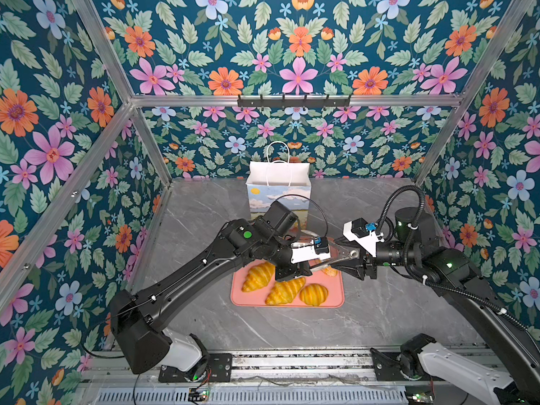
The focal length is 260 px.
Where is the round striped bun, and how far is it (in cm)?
(314, 294), 84.5 cm
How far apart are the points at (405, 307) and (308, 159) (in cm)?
68.8
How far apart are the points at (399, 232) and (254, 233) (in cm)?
30.0
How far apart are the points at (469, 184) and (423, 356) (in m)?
0.639
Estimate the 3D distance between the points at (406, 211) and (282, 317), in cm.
53.2
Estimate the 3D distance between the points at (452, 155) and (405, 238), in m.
0.712
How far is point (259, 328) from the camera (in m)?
0.832
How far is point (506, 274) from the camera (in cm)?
80.6
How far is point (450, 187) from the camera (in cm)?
105.0
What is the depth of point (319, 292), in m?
0.855
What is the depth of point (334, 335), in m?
0.821
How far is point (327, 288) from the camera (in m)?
0.898
